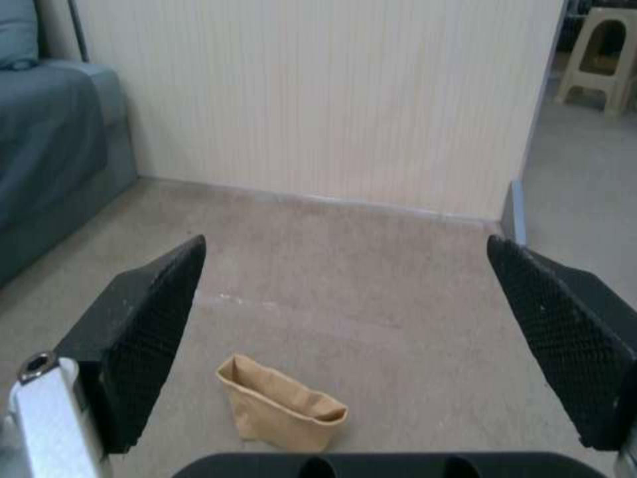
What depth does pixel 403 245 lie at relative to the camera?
2.941 feet

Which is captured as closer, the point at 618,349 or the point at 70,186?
the point at 618,349

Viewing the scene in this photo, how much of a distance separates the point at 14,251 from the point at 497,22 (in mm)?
1207

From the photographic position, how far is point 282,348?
2.053ft

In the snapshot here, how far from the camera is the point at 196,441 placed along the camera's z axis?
492mm

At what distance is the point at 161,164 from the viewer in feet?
3.694

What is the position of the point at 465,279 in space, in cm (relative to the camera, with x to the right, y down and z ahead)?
(36.8, 7.5, 81.4)

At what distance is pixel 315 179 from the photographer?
104.7cm

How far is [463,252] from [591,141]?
50.54 inches

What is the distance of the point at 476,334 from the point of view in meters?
0.684

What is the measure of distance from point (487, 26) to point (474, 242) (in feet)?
1.400

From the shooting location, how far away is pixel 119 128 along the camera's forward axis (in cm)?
102.2

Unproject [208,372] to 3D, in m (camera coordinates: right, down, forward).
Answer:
(-0.200, 0.179, 0.581)

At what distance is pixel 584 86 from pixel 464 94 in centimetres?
187.6

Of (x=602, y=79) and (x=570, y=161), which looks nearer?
(x=570, y=161)

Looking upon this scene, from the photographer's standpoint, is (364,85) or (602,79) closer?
(364,85)

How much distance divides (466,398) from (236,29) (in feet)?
2.858

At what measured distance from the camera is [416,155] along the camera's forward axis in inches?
37.44

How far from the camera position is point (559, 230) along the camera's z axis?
98.1 centimetres

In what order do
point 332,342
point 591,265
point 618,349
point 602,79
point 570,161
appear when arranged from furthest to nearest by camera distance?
point 602,79 → point 570,161 → point 591,265 → point 332,342 → point 618,349

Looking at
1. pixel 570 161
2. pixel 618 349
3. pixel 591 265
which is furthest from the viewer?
pixel 570 161

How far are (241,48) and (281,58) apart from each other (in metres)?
0.118

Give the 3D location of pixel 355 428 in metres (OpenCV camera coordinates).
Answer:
(0.058, 0.226, 0.517)
